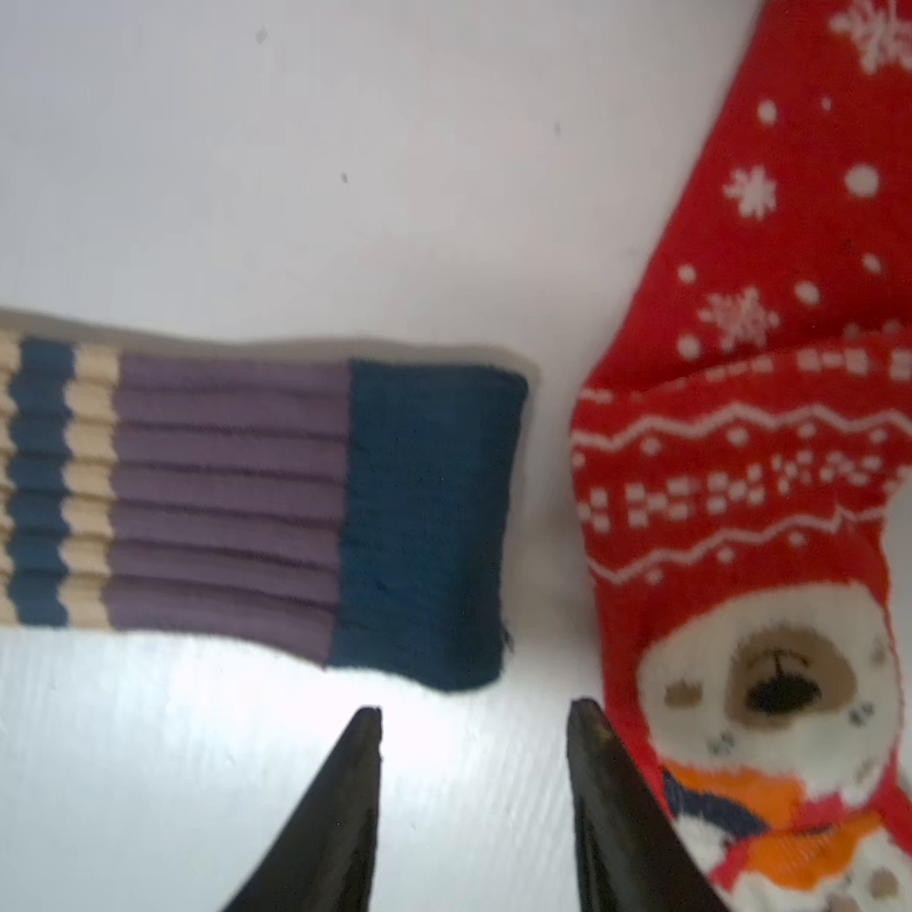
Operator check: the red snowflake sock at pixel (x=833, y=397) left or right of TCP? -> To bring the tool in line with the red snowflake sock at pixel (x=833, y=397), nudge it right.
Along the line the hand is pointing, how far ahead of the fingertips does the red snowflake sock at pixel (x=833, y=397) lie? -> Looking down the gripper's axis, the fingertips are behind the red snowflake sock at pixel (x=833, y=397) by 4.9 centimetres.
